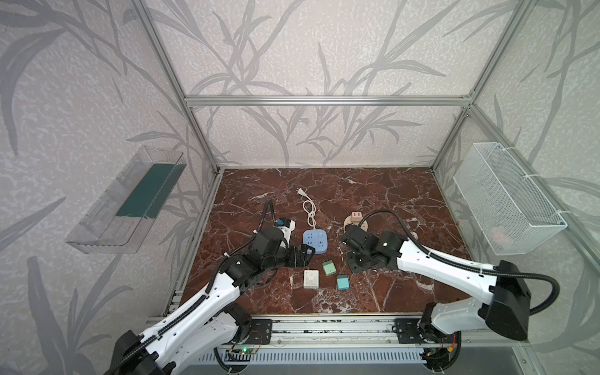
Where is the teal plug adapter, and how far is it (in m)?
(343, 281), 0.839 m
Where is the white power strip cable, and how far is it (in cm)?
(309, 206), 108.1 cm
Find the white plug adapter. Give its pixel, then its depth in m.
(311, 278), 0.839 m
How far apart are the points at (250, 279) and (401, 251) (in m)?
0.357
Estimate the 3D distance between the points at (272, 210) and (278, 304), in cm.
35.9
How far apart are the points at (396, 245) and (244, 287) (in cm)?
37.2
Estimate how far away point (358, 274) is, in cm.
87.7
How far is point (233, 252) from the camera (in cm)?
59.1
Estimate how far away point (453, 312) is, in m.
0.568
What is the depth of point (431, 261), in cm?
49.4
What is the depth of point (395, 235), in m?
0.563
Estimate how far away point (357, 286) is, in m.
0.850
